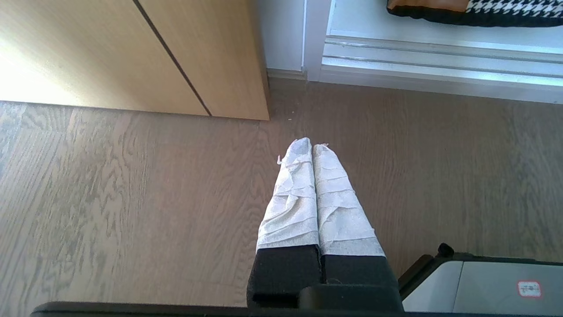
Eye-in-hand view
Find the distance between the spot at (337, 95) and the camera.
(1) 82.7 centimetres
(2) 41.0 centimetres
1
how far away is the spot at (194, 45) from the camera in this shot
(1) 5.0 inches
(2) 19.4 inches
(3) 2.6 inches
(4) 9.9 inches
2
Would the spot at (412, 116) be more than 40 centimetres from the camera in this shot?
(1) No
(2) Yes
2
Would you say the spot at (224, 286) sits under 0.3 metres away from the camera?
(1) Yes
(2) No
2
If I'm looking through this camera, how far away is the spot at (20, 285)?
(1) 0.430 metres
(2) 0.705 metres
2
